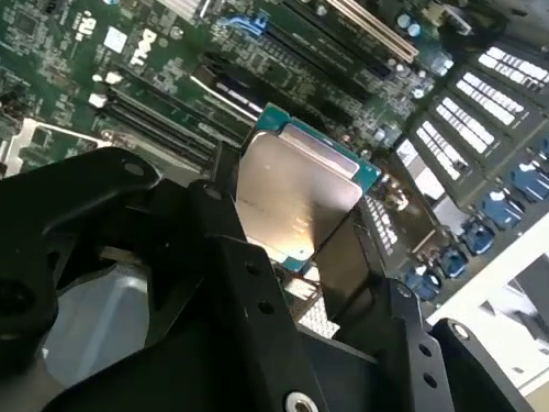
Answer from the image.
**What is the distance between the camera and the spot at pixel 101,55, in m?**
around 0.300m

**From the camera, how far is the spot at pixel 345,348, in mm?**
around 89mm

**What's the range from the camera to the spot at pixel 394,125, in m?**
around 0.331m

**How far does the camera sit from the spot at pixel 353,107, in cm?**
around 32.2cm

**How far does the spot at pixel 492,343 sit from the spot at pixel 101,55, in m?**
around 0.497m

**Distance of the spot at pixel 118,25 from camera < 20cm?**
no

